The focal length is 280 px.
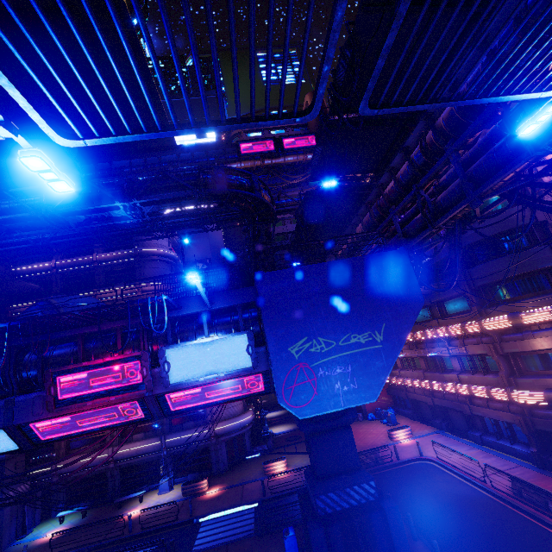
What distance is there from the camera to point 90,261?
3512cm

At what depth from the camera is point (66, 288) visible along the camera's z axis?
35094mm

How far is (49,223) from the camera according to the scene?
18766mm

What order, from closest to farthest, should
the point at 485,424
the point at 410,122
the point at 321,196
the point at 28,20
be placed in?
the point at 410,122 → the point at 321,196 → the point at 485,424 → the point at 28,20

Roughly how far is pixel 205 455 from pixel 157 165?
44.3 m

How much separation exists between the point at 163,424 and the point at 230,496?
10488 mm

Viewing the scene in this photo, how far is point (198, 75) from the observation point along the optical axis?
2.60 meters

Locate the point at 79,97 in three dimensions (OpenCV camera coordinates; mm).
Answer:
(-40190, -36480, 56531)

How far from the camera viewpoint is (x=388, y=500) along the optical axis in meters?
12.5

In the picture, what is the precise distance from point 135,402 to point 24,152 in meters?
10.4

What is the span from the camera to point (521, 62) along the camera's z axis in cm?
859

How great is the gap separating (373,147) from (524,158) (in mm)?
7032

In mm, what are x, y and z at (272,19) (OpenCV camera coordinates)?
(-25, -2128, 2289)

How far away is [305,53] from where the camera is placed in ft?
8.52

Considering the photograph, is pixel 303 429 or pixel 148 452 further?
pixel 148 452

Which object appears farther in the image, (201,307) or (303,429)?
(303,429)

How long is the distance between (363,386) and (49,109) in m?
54.8

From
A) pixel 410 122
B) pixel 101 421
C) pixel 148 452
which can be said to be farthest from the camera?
pixel 148 452

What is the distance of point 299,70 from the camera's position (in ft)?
9.02

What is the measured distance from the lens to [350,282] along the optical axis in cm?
1247

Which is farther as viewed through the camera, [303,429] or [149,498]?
[149,498]

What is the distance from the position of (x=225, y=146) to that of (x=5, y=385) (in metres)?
47.1

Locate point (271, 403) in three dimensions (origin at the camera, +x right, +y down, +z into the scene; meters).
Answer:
(-1.12, 29.96, 65.00)
